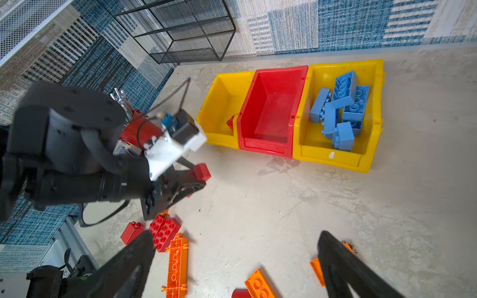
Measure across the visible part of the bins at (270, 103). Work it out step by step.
Real size ~ 18.2 cm
Edges: (261, 152), (277, 68)
Size in the image = sqrt((277 - 261)**2 + (152 - 68)**2) = 86 px
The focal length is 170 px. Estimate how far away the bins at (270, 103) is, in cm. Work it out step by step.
Depth = focal length * real size / size in the image = 170 * 18.2 / 86 = 36.0 cm
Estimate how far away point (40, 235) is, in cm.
57.4
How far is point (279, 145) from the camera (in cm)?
33.9
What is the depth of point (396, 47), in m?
0.386
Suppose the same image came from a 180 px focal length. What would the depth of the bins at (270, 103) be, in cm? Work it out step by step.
Depth = focal length * real size / size in the image = 180 * 18.2 / 86 = 38.1 cm
